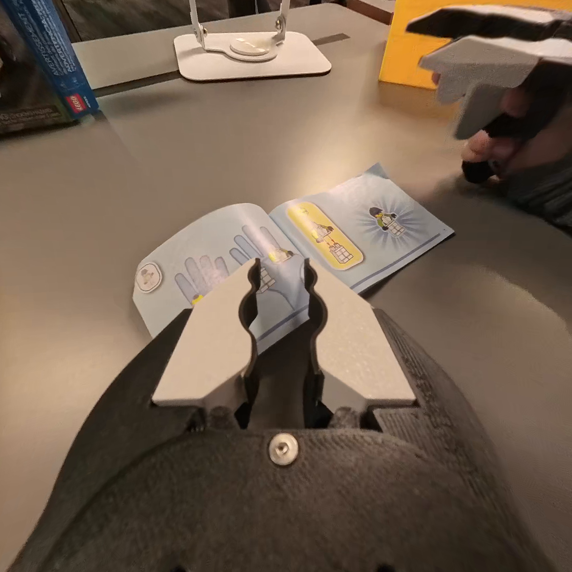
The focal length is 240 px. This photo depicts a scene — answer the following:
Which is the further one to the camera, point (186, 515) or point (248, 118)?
point (248, 118)

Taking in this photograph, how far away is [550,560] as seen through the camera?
0.384ft

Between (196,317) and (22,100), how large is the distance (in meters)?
0.327

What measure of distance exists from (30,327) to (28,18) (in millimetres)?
267

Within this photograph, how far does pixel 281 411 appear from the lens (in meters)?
0.142

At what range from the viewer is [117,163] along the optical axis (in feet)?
0.786

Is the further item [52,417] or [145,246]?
[145,246]

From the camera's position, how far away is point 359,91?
0.345m

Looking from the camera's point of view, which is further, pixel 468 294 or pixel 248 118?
pixel 248 118

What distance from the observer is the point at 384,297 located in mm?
184

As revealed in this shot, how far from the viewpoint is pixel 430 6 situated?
28.4 cm

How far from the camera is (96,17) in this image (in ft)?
7.153

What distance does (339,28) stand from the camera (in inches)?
18.41

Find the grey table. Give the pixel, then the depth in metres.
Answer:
[93,216], 0.205 metres

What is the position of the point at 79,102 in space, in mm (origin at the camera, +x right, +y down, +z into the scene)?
(-222, -197, 258)

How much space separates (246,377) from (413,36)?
0.460 m

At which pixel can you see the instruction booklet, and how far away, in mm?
(309, 247), 200 mm

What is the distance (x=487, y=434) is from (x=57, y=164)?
1.340 ft

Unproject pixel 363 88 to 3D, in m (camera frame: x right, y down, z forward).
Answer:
(0.114, -0.288, 0.350)
